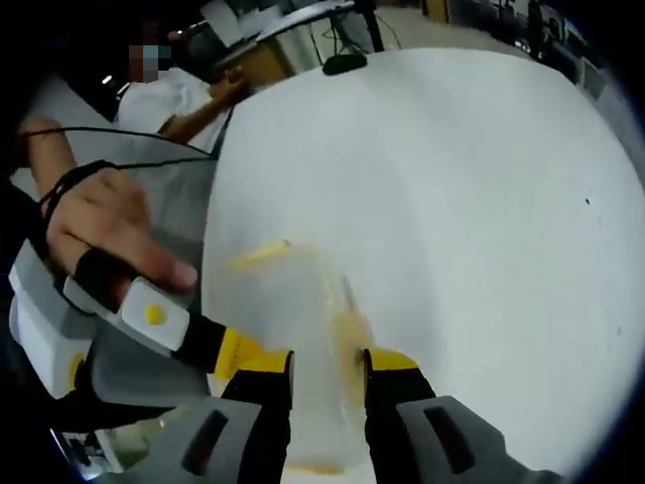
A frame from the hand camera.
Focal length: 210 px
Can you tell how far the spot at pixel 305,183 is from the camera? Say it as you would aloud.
twenty-six centimetres

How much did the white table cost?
Can't tell from the photo.

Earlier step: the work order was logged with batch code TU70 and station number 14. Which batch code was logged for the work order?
The batch code logged was TU70.

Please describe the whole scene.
A gripper with yellow-tipped jaws is over a large white table, with a blurry, clear-looking item with yellowish parts between and beyond the jaws. A hand wearing a strapped-on device with a yellow button is at the left. Behind it, a person in a white top sits near a desk, and the floor is visible at the top.

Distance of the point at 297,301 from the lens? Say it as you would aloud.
twenty-two centimetres

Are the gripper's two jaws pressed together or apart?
Apart, with a gap between them.

